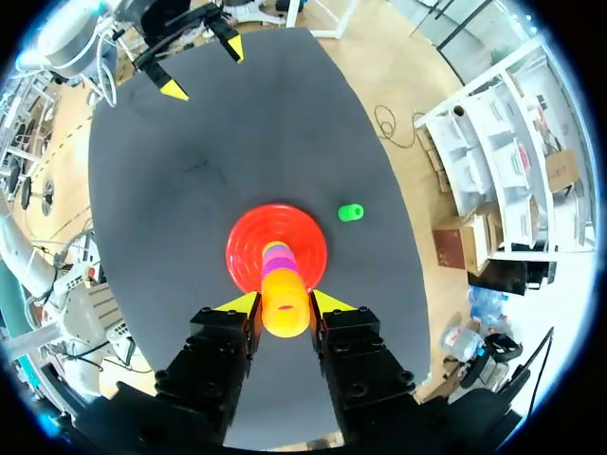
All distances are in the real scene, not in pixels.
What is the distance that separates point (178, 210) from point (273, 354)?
1.078 feet

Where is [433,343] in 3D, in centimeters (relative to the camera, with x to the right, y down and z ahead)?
(130.7, 113.1, 124.3)

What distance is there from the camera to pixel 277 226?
0.320 m

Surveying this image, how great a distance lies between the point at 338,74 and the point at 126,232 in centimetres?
58.2

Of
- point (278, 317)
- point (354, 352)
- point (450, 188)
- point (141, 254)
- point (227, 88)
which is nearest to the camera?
point (354, 352)

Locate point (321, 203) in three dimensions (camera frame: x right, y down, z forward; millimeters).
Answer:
(53, -32, 356)

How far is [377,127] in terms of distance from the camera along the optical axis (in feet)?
3.925

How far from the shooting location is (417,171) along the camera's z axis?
1.227 meters

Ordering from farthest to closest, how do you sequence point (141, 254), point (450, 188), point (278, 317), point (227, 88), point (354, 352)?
point (450, 188) > point (227, 88) > point (141, 254) > point (278, 317) > point (354, 352)

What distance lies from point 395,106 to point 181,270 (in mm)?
1678

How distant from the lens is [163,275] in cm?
31.3

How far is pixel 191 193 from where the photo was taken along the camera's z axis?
0.326 m

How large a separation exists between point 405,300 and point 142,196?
590 millimetres

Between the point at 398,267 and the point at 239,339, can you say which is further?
the point at 398,267

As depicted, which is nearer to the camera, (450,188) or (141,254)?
(141,254)

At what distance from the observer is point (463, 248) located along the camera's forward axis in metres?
0.960

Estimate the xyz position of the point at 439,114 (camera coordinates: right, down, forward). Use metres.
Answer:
(1.122, -0.819, 1.055)

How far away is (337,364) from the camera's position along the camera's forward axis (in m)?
0.060

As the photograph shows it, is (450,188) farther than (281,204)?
Yes

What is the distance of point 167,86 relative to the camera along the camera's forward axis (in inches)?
6.55

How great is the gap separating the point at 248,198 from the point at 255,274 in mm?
129

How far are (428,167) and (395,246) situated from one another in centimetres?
128.8

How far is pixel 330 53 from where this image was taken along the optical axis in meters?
1.160
